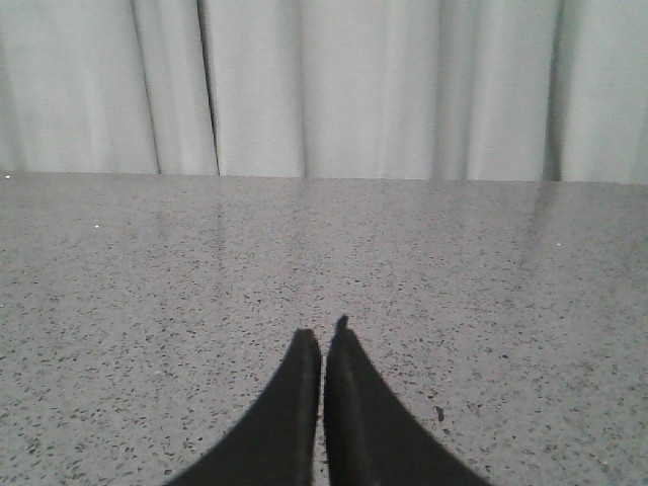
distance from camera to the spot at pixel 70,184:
58.7 centimetres
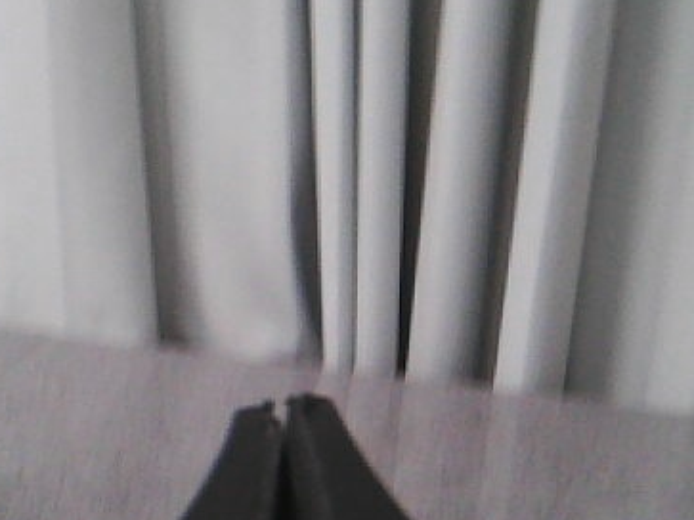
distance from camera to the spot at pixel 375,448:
51.4 centimetres
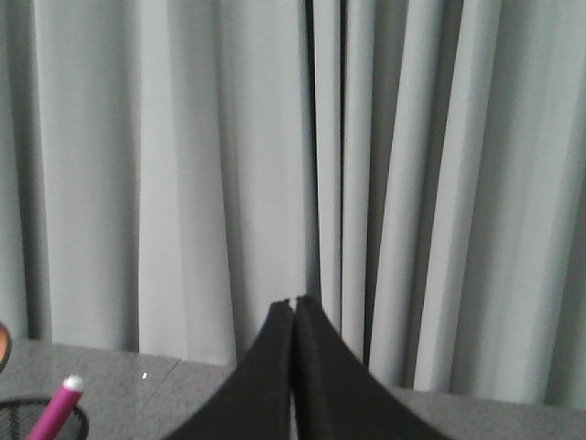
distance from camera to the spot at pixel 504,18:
51.3 centimetres
